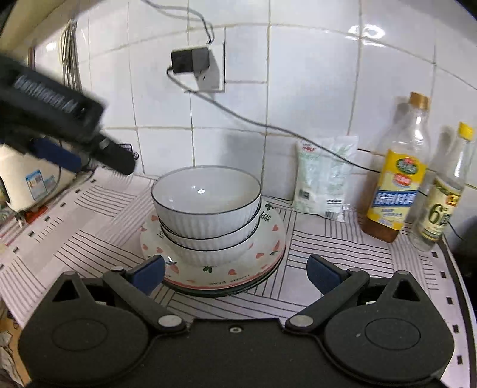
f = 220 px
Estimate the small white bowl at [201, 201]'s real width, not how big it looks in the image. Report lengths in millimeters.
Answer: 104 millimeters
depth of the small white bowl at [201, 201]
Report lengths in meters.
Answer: 0.264 meters
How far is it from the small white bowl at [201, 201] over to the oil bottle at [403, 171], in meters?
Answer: 0.306 meters
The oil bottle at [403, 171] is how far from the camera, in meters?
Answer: 0.266 meters
